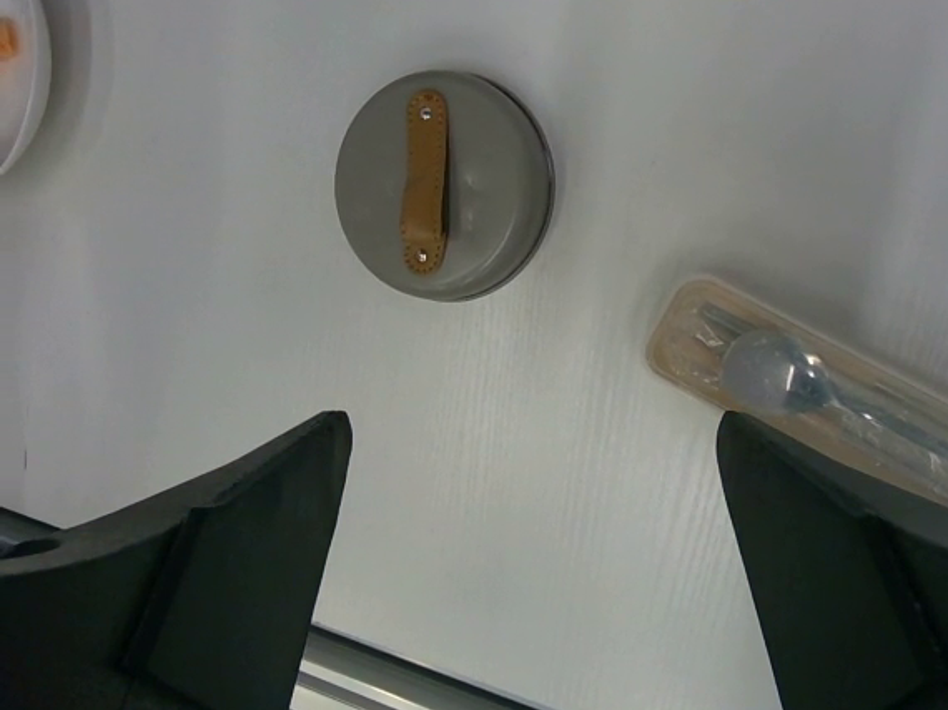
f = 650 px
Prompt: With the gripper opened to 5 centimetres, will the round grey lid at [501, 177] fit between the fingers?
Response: no

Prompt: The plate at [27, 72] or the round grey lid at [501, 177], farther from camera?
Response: the plate

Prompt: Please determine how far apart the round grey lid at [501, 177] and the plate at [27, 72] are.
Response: 31.3 centimetres

